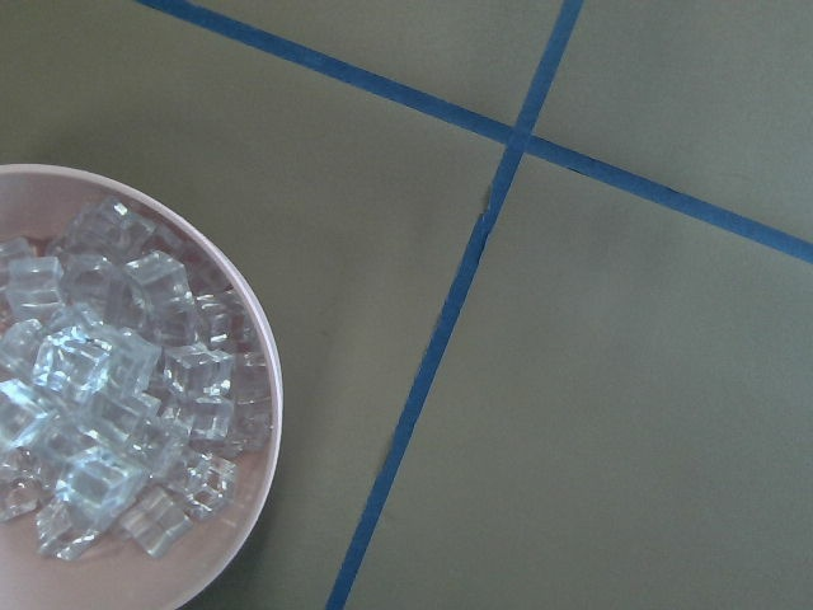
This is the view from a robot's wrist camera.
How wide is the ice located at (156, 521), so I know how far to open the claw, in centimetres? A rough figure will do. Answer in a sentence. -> Width-wise, the ice located at (156, 521) comes in at 3cm.
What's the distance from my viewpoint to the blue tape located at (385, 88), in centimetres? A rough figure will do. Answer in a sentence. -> In camera coordinates, the blue tape located at (385, 88) has a depth of 32cm.
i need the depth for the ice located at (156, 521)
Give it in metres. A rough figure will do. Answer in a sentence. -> The camera sees the ice located at (156, 521) at a depth of 0.29m.
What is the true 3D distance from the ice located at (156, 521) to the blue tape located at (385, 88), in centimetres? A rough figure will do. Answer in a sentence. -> A straight line from the ice located at (156, 521) to the blue tape located at (385, 88) would be 25cm long.
